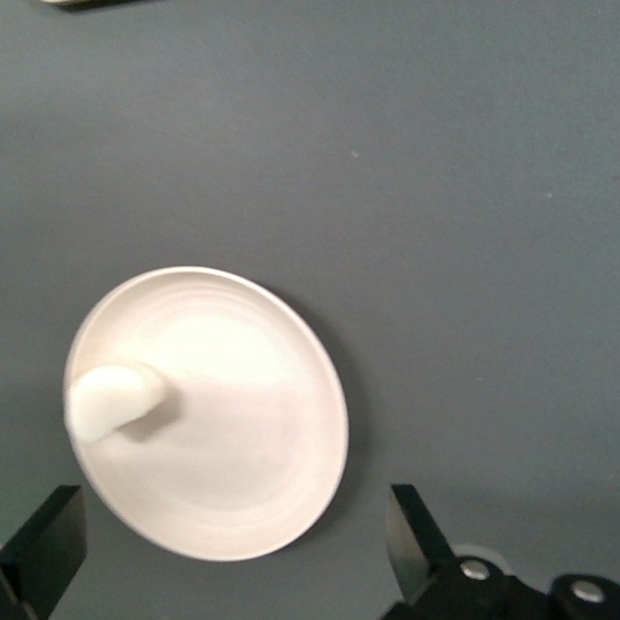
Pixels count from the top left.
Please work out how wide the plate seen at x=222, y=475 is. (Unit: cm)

19.7 centimeters.

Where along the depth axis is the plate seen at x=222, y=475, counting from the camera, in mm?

357 millimeters.

